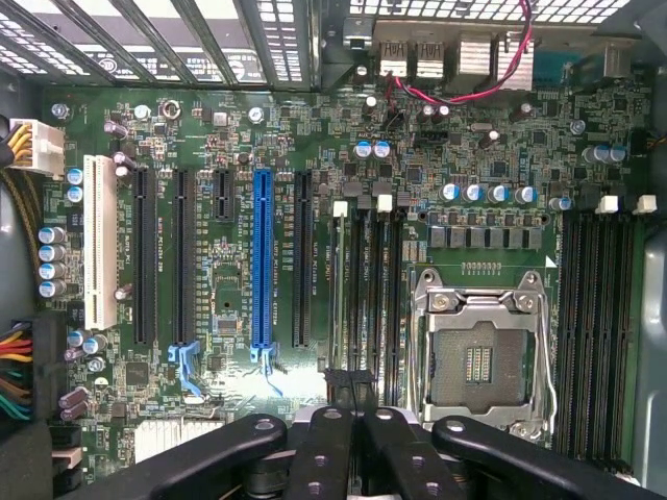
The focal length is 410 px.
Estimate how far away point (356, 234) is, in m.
0.21
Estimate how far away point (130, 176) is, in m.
0.21
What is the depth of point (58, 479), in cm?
21.0
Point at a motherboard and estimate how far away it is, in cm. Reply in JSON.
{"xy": [283, 224], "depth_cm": 21.6}
